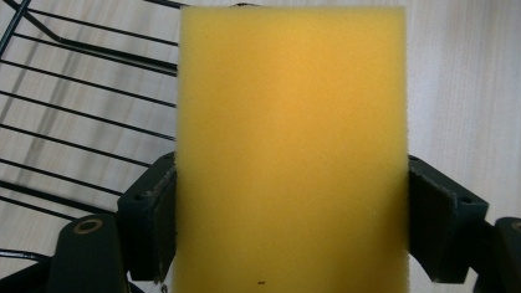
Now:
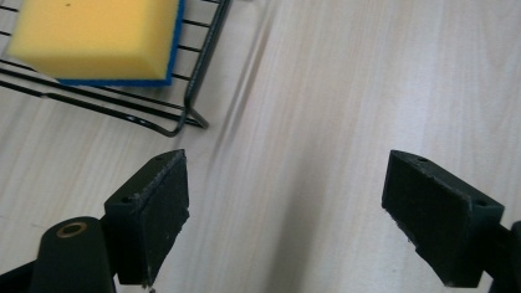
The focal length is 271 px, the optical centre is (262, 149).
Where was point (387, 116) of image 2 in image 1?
hidden
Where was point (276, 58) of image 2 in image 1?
hidden
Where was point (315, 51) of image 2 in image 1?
hidden
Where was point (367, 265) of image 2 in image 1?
out of view
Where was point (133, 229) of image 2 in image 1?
on the gripper
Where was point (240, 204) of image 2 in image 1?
out of view
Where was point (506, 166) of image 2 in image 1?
out of view
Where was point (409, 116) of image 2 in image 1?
hidden
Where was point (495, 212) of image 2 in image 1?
on the gripper
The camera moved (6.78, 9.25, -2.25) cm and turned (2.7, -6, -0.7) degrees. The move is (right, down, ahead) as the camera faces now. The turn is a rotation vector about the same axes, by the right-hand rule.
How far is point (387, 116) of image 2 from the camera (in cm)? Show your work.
In image 1: hidden, so can't triangulate
Depth ≈ 17.2 cm
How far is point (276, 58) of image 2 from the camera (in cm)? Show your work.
In image 1: hidden, so can't triangulate
Depth ≈ 18.8 cm
